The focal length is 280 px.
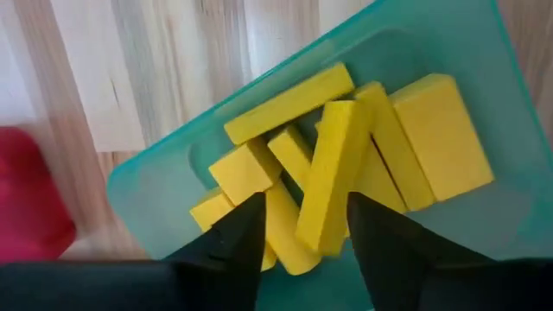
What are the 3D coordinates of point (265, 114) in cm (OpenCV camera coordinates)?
(-0.8, -2.5, 16.1)

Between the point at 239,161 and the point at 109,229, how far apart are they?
0.16 m

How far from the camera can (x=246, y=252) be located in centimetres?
7.0

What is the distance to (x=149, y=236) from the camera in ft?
0.78

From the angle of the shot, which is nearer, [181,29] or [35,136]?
[181,29]

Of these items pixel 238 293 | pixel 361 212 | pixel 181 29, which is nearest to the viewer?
pixel 238 293

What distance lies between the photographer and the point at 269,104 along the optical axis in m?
0.16

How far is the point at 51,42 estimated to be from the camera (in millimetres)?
193

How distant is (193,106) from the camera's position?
0.19 metres

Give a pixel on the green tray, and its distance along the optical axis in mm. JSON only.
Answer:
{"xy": [155, 187], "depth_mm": 220}

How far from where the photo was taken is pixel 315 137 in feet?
0.59

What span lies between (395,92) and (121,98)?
0.18 m

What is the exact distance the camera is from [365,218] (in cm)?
8.4

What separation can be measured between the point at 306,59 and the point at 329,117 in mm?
46

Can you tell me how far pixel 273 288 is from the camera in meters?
0.23

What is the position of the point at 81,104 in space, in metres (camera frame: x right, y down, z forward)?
(-0.146, -0.040, 0.206)

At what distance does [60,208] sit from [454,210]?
1.016 ft

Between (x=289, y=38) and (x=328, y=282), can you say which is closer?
(x=289, y=38)
